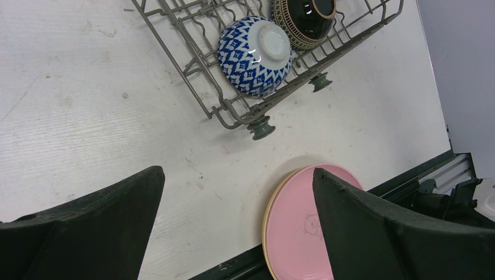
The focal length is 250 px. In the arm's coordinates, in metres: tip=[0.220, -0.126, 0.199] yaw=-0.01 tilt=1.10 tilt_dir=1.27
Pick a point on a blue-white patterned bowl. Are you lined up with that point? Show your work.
Blue-white patterned bowl: at (255, 58)
Going straight down, the gripper lands at: (168, 175)
Gap right in the image ≈ 0.088 m
Gap up in the image ≈ 0.151 m
Image right, in the arm's axes = (cos(yaw), sin(yaw)) = (cos(-0.01), sin(-0.01)) = (1.000, -0.010)
Image up, in the arm's axes = (-sin(yaw), cos(yaw)) = (0.010, 1.000)
Move = gap right × image right + gap up × image up = 0.088 × (1.000, -0.010) + 0.151 × (0.010, 1.000) = (0.090, 0.150) m
New position = tip + move = (0.220, -0.126) + (0.090, 0.150) = (0.310, 0.024) m
Length of the move = √(0.090² + 0.150²) = 0.175 m
Lined up (within 0.02 m)? 0.175 ≥ 0.02, so no
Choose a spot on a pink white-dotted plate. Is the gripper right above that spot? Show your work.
Pink white-dotted plate: at (296, 256)
Going straight down, the gripper lands at: (168, 175)
Gap right in the image ≈ 0.192 m
Gap up in the image ≈ -0.119 m
Image right, in the arm's axes = (cos(yaw), sin(yaw)) = (cos(-0.01), sin(-0.01)) = (1.000, -0.010)
Image up, in the arm's axes = (-sin(yaw), cos(yaw)) = (0.010, 1.000)
Move = gap right × image right + gap up × image up = 0.192 × (1.000, -0.010) + (-0.119) × (0.010, 1.000) = (0.191, -0.121) m
New position = tip + move = (0.220, -0.126) + (0.191, -0.121) = (0.411, -0.247) m
Length of the move = √(0.191² + (-0.121)²) = 0.226 m
Lined up (within 0.02 m)? 0.226 ≥ 0.02, so no
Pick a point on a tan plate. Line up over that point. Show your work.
Tan plate: at (289, 176)
Going straight down, the gripper lands at: (168, 175)
Gap right in the image ≈ 0.167 m
Gap up in the image ≈ 0.001 m
Image right, in the arm's axes = (cos(yaw), sin(yaw)) = (cos(-0.01), sin(-0.01)) = (1.000, -0.010)
Image up, in the arm's axes = (-sin(yaw), cos(yaw)) = (0.010, 1.000)
Move = gap right × image right + gap up × image up = 0.167 × (1.000, -0.010) + 0.001 × (0.010, 1.000) = (0.167, -0.001) m
New position = tip + move = (0.220, -0.126) + (0.167, -0.001) = (0.387, -0.127) m
Length of the move = √(0.167² + (-0.001)²) = 0.167 m
Lined up already (within 0.02 m)? 0.167 ≥ 0.02, so no
